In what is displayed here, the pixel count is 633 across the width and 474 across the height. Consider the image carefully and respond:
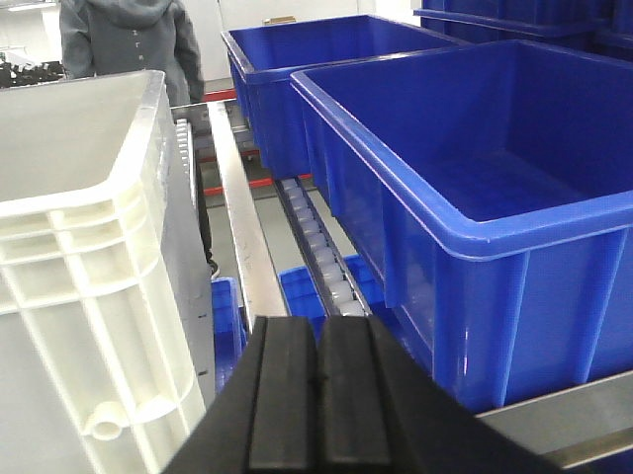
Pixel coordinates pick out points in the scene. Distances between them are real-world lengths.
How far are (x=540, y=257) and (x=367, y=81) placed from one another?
0.450 metres

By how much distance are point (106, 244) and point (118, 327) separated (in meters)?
0.050

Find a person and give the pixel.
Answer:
(129, 39)

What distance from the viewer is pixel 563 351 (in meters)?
0.345

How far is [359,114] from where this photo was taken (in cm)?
69.6

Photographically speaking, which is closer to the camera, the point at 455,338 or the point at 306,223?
the point at 455,338

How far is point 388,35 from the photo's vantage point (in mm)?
990

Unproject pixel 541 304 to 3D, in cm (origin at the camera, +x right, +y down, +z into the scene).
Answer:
(14.1, 5.3, 31.3)

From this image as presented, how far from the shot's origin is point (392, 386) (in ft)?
0.279

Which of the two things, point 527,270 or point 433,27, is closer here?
point 527,270

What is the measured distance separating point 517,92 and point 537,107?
1.89 inches

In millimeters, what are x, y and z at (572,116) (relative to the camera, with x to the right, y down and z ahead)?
(322, -133, 627)

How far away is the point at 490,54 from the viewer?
702 millimetres

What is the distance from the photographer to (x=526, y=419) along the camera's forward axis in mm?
365

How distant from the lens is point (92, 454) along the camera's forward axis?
0.919 ft

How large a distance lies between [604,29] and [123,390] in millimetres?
796

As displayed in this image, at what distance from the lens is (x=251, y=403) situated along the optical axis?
8.5cm
